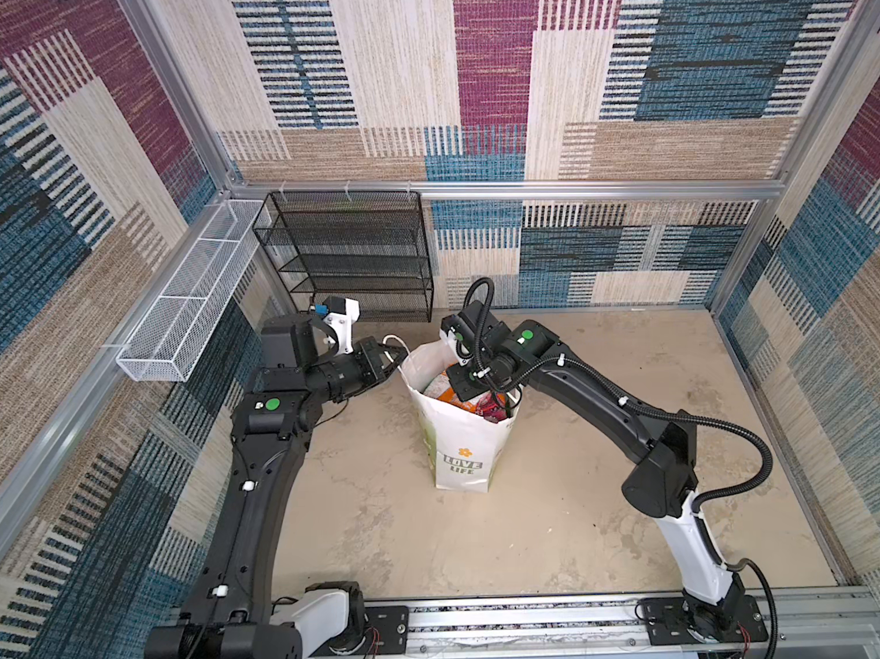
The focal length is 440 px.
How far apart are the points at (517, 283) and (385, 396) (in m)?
0.471
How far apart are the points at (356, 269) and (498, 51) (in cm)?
62.0
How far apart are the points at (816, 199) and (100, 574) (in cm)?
140.5
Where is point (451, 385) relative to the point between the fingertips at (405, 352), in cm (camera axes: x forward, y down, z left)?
3.3, 5.7, -7.4
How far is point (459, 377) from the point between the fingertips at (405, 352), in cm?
10.1
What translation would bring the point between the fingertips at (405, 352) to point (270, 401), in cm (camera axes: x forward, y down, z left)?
-21.9, 5.8, 11.1
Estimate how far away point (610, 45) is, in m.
0.775
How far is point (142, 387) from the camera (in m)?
0.716
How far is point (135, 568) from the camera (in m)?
0.694
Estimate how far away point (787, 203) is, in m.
0.987
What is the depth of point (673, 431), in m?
0.539
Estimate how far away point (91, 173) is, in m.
0.631
